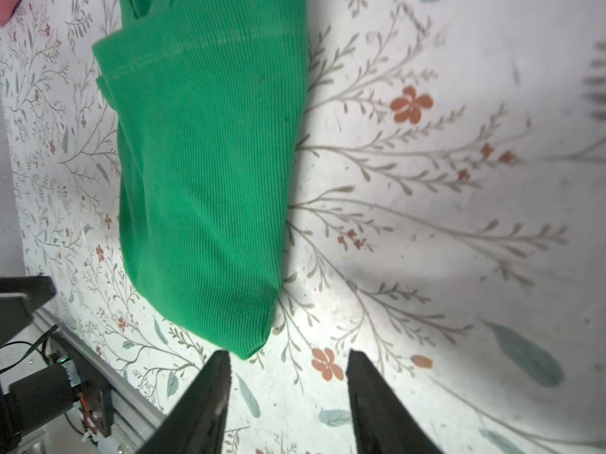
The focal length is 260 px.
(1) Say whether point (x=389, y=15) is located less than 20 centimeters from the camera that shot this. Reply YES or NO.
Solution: YES.
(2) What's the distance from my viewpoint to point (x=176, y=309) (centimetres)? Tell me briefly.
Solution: The estimated depth of point (x=176, y=309) from the camera is 15.0 centimeters.
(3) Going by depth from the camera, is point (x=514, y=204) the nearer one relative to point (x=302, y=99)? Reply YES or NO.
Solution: YES.
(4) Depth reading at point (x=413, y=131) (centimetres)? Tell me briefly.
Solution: Point (x=413, y=131) appears at a camera distance of 10.3 centimeters.
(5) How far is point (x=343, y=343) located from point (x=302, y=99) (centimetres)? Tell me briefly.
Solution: The estimated distance from point (x=302, y=99) to point (x=343, y=343) is 11.4 centimeters.
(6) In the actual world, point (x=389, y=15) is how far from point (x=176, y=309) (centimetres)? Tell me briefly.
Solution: The distance separating point (x=389, y=15) and point (x=176, y=309) is roughly 17.4 centimeters.
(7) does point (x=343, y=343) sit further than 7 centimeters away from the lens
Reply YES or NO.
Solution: YES.
